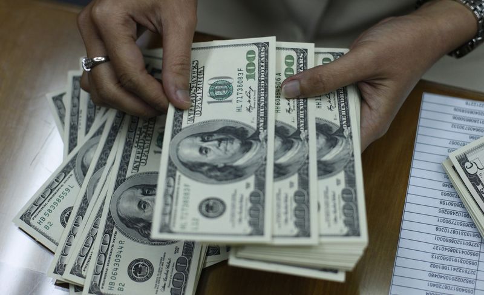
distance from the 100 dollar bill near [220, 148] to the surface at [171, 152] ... 3.2 centimeters
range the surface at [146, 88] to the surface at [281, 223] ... 13.3 centimeters
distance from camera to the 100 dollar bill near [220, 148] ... 42.6 centimeters
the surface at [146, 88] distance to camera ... 44.3 centimeters
